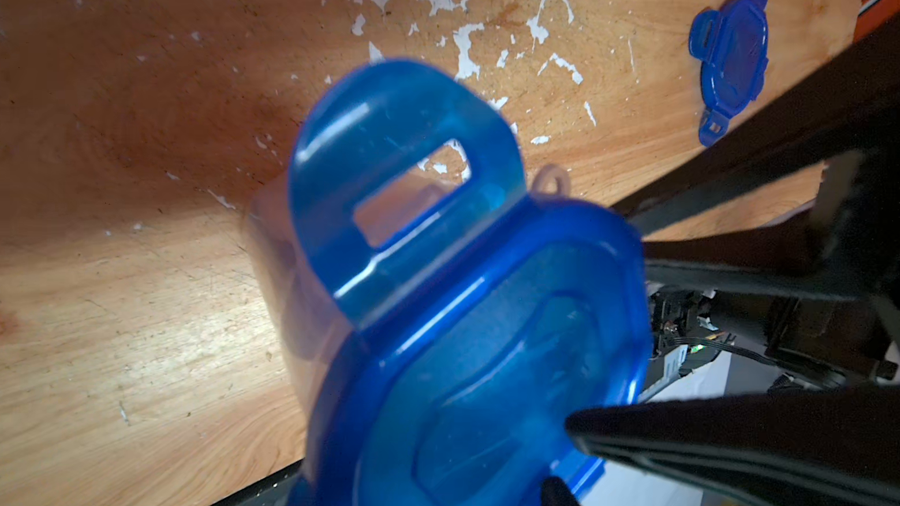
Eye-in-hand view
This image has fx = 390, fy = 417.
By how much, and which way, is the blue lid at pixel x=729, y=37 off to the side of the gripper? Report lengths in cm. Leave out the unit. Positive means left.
-22.9
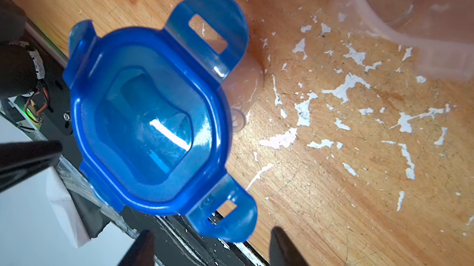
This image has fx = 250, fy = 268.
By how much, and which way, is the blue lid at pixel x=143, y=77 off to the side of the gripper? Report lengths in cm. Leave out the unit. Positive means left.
+3.1
